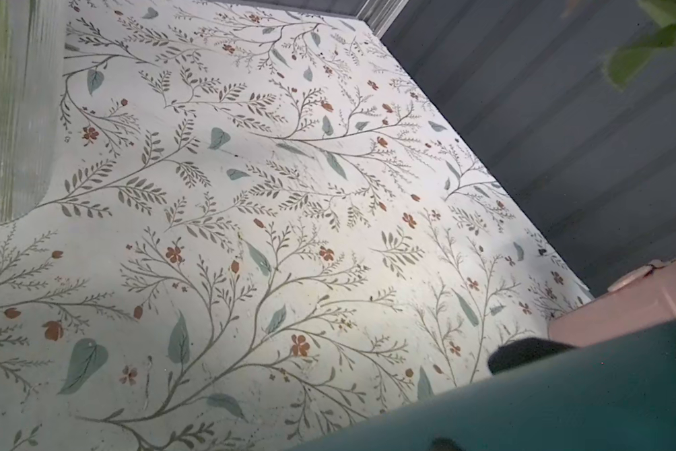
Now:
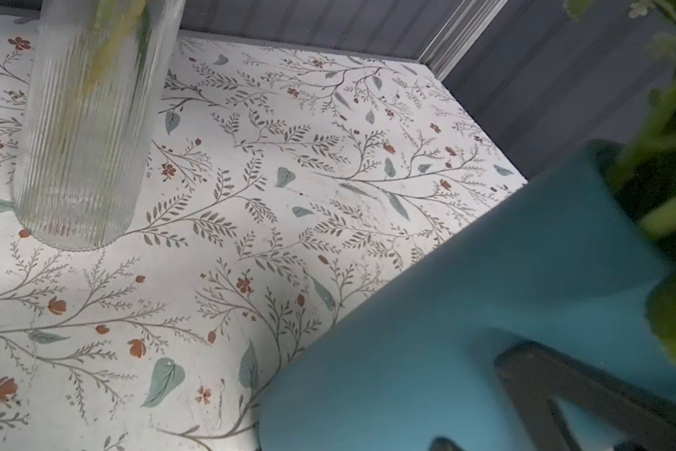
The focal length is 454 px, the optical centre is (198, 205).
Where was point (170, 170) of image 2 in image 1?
[92, 134]
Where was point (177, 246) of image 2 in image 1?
[100, 216]
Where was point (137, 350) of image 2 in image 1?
[53, 333]
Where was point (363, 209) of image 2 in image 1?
[300, 169]
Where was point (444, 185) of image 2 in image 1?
[381, 142]
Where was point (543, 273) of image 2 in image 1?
moved
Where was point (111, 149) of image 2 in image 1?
[9, 110]
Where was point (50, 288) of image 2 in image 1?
out of view
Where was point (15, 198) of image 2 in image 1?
out of view
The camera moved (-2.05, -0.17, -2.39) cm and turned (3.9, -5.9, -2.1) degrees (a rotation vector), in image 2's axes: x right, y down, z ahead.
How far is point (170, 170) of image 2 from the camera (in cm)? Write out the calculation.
Match in image 1: (92, 134)
Lens distortion: small
Corrected for the turn = (92, 134) rotated by (-3.9, 5.9, 2.1) degrees = (143, 164)
Parallax in x = 143 - 170 = -27 px
Pixels from centre = 143 - 198 = -55 px
Depth = (focal length * move right - pixels from centre * move ahead) / parallax = (454 * (-2.05) - (-55) * (-2.39)) / (-27) = (-930.7 - 131.45) / (-27) = -1062.15 / (-27) = 39.3 cm
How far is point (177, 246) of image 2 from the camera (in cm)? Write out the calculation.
Match in image 1: (100, 216)
Lens distortion: small
Corrected for the turn = (100, 216) rotated by (-3.9, 5.9, 2.1) degrees = (147, 244)
Parallax in x = 147 - 177 = -30 px
Pixels from centre = 147 - 198 = -51 px
Depth = (focal length * move right - pixels from centre * move ahead) / parallax = (454 * (-2.05) - (-51) * (-2.39)) / (-30) = (-930.7 - 121.89) / (-30) = -1052.59 / (-30) = 35.1 cm
